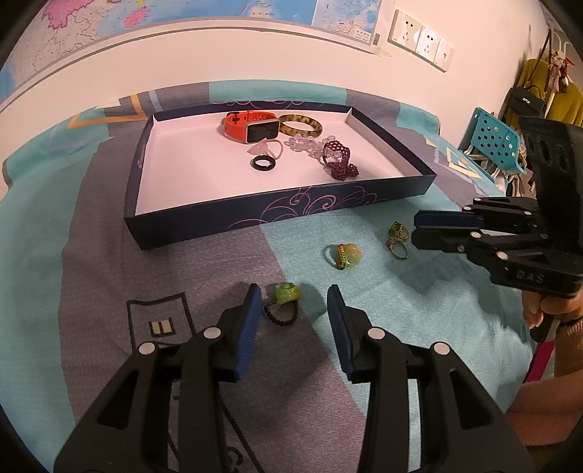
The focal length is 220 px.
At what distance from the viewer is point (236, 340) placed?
7.5 centimetres

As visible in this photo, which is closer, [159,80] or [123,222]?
[123,222]

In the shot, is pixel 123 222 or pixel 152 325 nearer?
pixel 152 325

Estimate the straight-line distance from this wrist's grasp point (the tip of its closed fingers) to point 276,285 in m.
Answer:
0.01

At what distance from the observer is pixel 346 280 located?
0.15 meters

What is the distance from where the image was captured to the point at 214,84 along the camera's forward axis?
26.8cm

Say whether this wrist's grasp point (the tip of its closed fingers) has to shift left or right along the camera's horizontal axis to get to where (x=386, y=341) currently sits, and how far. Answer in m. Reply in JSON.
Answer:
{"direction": "right", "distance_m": 0.034}

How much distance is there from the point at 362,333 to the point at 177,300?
0.10m

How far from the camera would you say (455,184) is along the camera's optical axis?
0.28 meters

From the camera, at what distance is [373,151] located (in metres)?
0.28

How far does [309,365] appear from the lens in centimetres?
10.6

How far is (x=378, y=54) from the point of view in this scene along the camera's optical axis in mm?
324

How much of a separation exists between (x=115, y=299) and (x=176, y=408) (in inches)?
2.97

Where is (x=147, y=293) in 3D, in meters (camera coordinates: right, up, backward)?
(-0.089, -0.035, -0.112)

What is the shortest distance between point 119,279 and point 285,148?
206 millimetres

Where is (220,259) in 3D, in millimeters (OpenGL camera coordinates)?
(-47, -16, -139)

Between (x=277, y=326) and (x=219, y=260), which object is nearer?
(x=277, y=326)

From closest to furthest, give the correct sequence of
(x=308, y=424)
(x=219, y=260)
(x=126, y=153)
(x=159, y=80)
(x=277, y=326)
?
1. (x=308, y=424)
2. (x=277, y=326)
3. (x=219, y=260)
4. (x=126, y=153)
5. (x=159, y=80)

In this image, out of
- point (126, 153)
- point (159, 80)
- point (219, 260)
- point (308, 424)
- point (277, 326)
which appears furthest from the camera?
point (159, 80)

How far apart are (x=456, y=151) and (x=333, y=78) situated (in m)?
0.35

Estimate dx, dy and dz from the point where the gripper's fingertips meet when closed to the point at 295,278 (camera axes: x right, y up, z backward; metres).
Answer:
(0.002, 0.007, -0.010)

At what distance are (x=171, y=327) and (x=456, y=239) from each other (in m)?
0.19

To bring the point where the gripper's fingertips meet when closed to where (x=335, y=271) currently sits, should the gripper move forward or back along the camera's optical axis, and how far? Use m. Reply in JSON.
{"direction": "forward", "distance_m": 0.019}

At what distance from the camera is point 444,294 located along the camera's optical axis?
0.15m

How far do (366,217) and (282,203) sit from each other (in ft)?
0.27

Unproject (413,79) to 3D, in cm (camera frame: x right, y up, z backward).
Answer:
(29.8, 38.6, -39.3)

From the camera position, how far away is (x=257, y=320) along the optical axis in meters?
0.10
